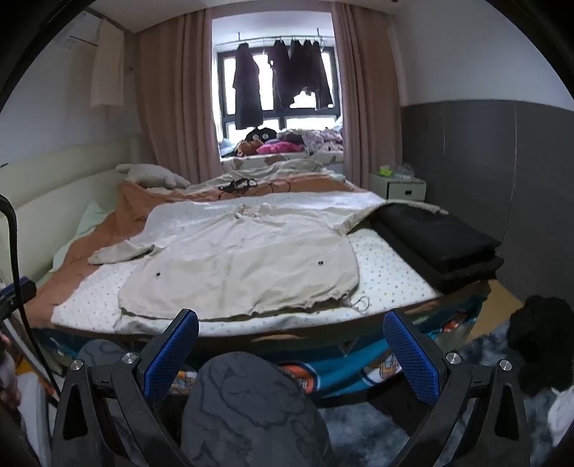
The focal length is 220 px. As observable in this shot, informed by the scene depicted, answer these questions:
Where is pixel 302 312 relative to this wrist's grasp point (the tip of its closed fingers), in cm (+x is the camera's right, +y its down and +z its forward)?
(2.1, 9.2, 29.0)

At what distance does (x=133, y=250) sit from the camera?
65.5 cm

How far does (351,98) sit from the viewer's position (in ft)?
5.240

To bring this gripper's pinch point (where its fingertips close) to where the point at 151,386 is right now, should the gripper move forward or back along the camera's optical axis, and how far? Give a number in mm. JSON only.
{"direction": "back", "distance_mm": 70}

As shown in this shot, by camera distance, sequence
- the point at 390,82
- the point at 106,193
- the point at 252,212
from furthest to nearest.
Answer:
the point at 390,82, the point at 106,193, the point at 252,212

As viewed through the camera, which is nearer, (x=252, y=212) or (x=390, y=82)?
(x=252, y=212)

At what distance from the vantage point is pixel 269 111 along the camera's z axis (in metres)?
2.137

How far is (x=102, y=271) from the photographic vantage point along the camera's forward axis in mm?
534

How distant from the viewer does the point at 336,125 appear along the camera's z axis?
2038 millimetres

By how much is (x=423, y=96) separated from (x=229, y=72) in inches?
86.74

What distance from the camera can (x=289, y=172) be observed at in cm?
123.7

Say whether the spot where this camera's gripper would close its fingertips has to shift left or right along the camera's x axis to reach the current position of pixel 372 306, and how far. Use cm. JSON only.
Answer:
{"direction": "right", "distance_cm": 16.7}

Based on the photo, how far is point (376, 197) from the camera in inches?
39.15

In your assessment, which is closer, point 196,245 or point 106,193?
point 196,245

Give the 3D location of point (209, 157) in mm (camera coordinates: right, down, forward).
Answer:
(-747, -821, 1824)

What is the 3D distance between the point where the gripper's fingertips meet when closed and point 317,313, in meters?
0.305

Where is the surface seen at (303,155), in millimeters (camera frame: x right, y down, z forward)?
(97, -678, 1551)

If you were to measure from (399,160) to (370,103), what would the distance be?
23.78 inches

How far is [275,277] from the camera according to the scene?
47.4 centimetres

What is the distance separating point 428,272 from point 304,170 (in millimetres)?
1024

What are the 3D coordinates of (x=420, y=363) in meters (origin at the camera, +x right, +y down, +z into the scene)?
(0.054, 0.049, 0.071)

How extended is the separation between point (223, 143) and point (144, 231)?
139.5cm

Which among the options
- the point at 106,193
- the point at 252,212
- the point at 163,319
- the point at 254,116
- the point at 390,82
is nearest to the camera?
the point at 163,319

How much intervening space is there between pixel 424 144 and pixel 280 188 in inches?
60.01

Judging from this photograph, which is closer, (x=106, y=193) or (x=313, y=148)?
(x=106, y=193)

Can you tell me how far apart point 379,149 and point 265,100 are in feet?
4.523

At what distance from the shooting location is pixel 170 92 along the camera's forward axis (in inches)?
57.25
